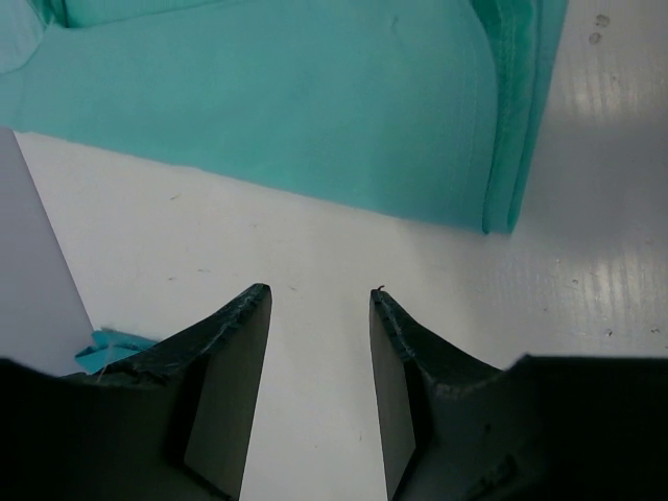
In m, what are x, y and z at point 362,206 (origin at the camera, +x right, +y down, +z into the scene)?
(0.016, -0.026, 0.223)

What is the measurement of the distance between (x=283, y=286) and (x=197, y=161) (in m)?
0.11

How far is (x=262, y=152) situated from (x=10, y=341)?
1.538 ft

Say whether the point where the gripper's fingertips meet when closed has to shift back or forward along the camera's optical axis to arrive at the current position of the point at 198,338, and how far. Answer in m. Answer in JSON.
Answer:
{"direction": "back", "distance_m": 0.053}

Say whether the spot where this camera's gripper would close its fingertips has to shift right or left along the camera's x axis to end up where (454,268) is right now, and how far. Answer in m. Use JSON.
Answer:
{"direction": "right", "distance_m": 0.066}

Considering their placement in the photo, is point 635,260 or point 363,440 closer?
point 635,260

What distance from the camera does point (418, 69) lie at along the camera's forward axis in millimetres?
181

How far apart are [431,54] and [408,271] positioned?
10.5 cm

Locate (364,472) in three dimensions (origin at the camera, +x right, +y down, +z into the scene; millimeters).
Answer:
(23, 161, 300)

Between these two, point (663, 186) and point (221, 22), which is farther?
point (221, 22)

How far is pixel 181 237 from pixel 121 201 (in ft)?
0.31

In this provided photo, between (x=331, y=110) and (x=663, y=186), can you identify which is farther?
(x=331, y=110)

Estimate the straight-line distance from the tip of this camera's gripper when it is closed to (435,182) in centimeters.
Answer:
8.6

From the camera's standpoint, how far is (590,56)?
5.65 inches

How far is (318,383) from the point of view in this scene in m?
0.30

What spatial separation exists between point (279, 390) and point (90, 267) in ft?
1.03

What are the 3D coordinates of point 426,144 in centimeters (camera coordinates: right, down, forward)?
(4.3, -5.1, 19.0)

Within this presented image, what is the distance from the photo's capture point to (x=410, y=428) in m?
0.07

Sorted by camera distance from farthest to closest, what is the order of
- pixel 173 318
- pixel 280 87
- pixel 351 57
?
pixel 173 318
pixel 280 87
pixel 351 57

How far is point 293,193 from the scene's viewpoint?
251mm

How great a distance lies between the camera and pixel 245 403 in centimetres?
11.8

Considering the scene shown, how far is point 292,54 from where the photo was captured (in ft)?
0.71

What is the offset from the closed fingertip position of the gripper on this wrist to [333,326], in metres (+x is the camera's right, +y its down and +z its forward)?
(0.006, 0.030, 0.119)

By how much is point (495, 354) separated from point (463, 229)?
6.6cm

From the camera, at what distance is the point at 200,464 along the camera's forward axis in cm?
7.9

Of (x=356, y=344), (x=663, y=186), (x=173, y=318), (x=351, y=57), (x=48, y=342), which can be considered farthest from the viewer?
(x=48, y=342)

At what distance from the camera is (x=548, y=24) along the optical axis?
147 mm
